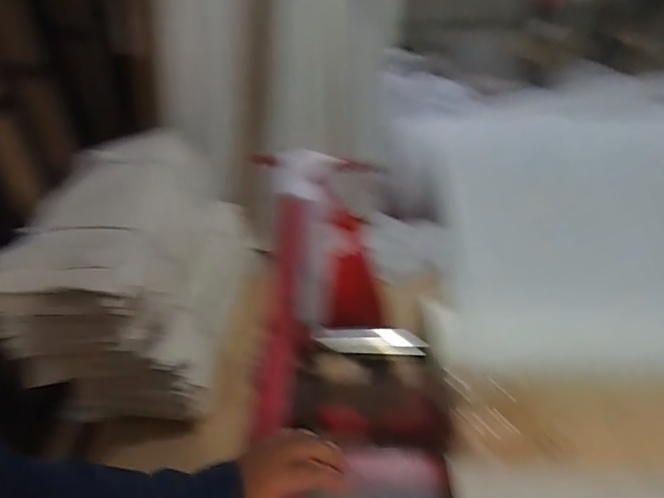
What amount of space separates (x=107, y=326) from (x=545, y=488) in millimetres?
1135

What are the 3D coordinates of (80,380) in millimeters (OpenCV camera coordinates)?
(-790, 413, 1481)

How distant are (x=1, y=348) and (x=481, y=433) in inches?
55.53

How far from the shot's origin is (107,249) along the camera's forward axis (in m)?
1.436

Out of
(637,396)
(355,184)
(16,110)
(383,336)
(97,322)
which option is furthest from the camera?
(16,110)

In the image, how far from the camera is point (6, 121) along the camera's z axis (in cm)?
144.8

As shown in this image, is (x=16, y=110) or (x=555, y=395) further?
(x=16, y=110)

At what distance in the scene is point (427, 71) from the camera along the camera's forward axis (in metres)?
2.501

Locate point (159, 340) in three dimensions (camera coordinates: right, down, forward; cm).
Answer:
(-52.2, 27.7, 144.8)

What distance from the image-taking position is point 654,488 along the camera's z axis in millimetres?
601

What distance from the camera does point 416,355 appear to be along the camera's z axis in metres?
0.849

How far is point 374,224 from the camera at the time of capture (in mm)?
2404

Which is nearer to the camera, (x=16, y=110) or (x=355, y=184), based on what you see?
(x=355, y=184)

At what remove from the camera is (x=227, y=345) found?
1.861 m

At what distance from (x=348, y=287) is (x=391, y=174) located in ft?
2.650

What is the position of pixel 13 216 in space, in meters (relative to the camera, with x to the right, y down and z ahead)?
(-1.044, -0.107, 1.532)

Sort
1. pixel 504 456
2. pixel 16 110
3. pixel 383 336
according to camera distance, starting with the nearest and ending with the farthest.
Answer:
pixel 504 456
pixel 383 336
pixel 16 110

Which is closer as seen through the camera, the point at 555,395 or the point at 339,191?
the point at 555,395

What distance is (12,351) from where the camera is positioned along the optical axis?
1388 millimetres

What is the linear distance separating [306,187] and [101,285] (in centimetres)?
63.0

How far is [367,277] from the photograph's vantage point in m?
1.804

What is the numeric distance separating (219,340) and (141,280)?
596 millimetres

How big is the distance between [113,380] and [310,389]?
41.60 inches
